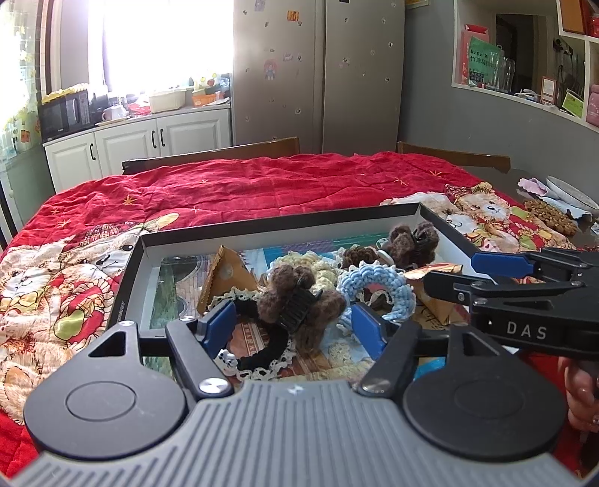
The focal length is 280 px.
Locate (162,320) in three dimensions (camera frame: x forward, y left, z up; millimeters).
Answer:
(196, 106, -65)

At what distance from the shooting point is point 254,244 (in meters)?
0.276

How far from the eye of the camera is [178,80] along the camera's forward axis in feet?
5.337

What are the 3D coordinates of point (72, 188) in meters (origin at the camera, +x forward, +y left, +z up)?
(0.426, 0.458, 0.101)

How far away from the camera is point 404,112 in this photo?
4.658 feet

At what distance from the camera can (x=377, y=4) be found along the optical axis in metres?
1.017

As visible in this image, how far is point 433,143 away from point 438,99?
0.772ft

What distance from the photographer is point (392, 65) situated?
1225mm

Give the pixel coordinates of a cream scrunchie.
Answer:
(299, 262)

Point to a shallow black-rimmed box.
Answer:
(284, 221)

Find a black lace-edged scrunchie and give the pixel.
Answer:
(258, 354)

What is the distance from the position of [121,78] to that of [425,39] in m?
2.052

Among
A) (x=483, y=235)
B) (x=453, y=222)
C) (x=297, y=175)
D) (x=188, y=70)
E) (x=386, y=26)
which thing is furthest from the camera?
(x=188, y=70)

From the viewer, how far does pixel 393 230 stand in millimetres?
247

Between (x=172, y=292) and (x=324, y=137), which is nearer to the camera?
(x=172, y=292)

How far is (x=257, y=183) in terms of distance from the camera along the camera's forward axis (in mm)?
427

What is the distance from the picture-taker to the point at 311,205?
0.377 metres

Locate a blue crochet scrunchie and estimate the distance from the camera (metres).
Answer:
(374, 288), 0.214 metres

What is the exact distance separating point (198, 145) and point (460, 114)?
144.6cm

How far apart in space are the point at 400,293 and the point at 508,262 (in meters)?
0.093

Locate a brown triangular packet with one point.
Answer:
(224, 275)
